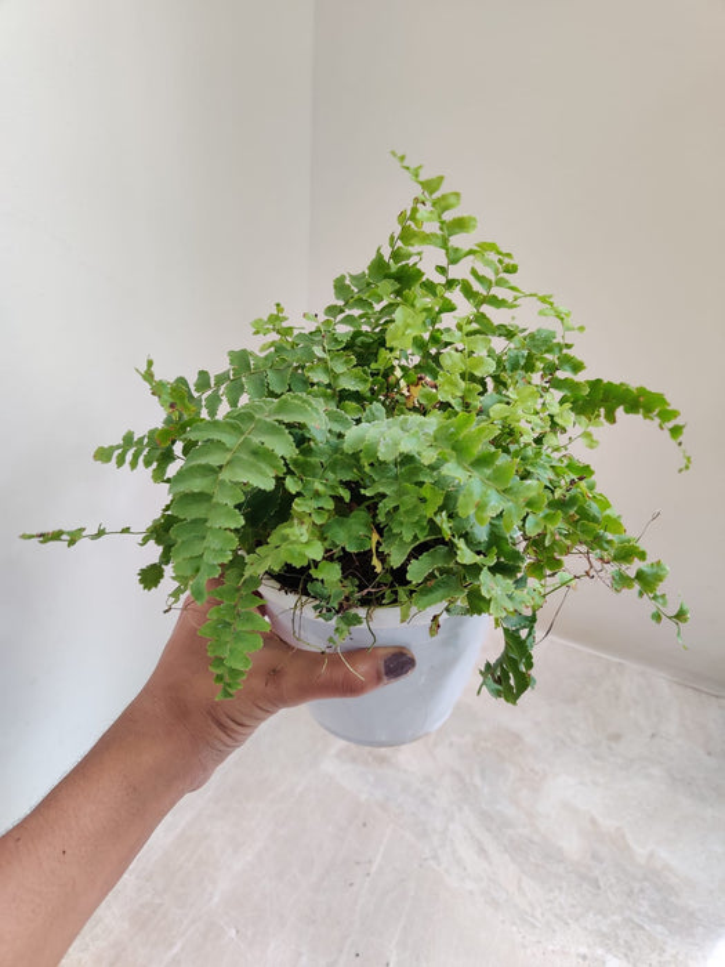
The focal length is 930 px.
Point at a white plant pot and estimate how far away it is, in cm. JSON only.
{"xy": [395, 698], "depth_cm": 46.8}
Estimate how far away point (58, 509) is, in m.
0.557
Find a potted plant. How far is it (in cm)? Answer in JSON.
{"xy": [394, 459], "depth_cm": 39.6}
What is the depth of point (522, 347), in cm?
47.2
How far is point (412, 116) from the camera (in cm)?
65.0
